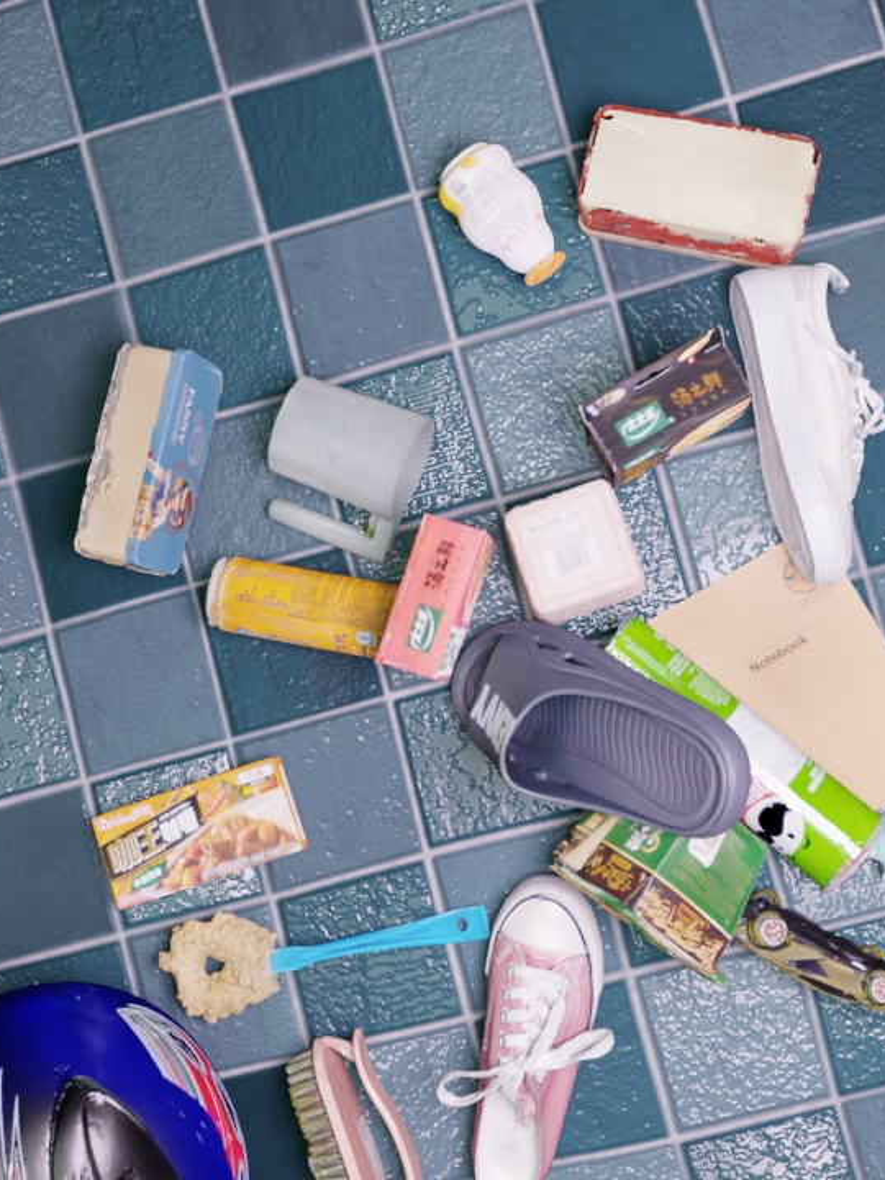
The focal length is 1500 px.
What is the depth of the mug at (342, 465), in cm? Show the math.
Edges: (270, 434), (417, 487)
True size ≈ 11.9 cm
Apparent size = sqrt((417 - 270)^2 + (487 - 434)^2) = 156 px
Distance = focal length * true size / apparent size = 1500 * 11.9 / 156 = 114.4 cm
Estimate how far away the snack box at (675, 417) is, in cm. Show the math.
Edges: (594, 450), (738, 366)
True size ≈ 12.1 cm
Apparent size = sqrt((738 - 594)^2 + (450 - 366)^2) = 167 px
Distance = focal length * true size / apparent size = 1500 * 12.1 / 167 = 108.7 cm
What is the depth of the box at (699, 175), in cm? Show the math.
Edges: (581, 169), (811, 209)
True size ≈ 17.3 cm
Apparent size = sqrt((811 - 581)^2 + (209 - 169)^2) = 233 px
Distance = focal length * true size / apparent size = 1500 * 17.3 / 233 = 111.4 cm
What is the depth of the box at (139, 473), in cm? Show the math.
Edges: (179, 349), (127, 569)
True size ≈ 17.2 cm
Apparent size = sqrt((179 - 127)^2 + (569 - 349)^2) = 226 px
Distance = focal length * true size / apparent size = 1500 * 17.2 / 226 = 114.2 cm
